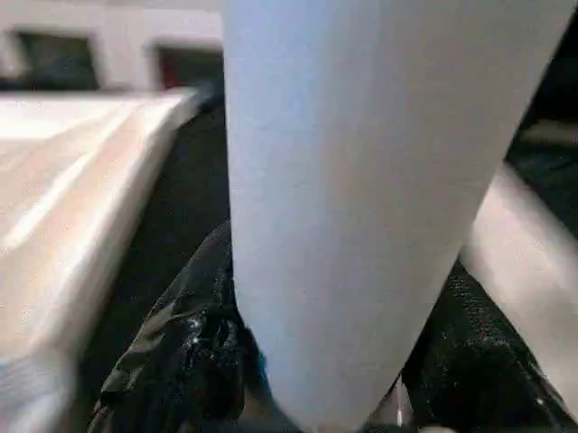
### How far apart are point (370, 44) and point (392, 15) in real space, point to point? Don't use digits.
Three millimetres.

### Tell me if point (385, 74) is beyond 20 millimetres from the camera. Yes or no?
Yes.

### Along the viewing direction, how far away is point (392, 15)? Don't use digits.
Thirty-six millimetres.

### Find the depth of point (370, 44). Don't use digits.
Thirty-eight millimetres.

